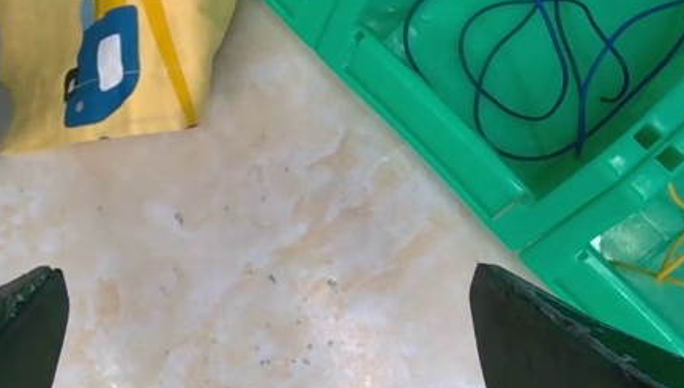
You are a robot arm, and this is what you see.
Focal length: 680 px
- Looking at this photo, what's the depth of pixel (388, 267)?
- 32.2 centimeters
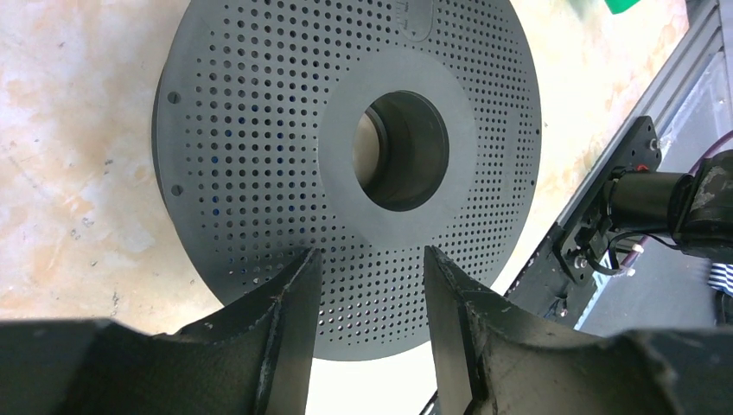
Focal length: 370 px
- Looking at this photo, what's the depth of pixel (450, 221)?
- 19.1 centimeters
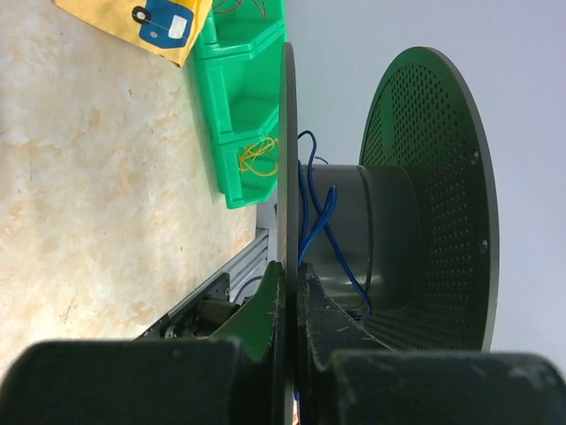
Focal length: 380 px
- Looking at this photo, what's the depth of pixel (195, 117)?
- 54.1 centimeters
